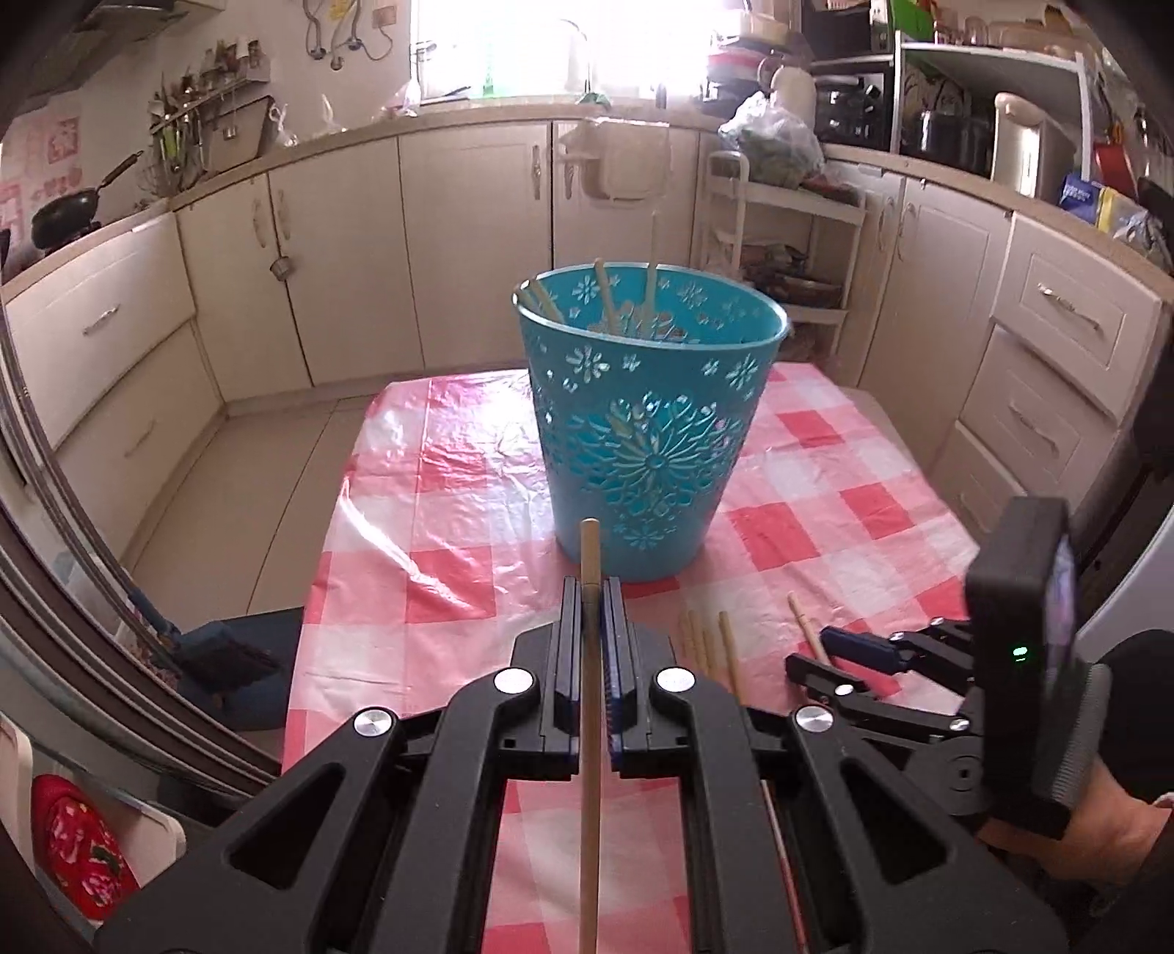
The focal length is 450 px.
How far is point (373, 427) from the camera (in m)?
0.377
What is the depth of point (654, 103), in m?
1.133
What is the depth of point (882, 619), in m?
0.235
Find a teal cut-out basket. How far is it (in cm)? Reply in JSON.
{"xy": [646, 412], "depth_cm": 17.9}
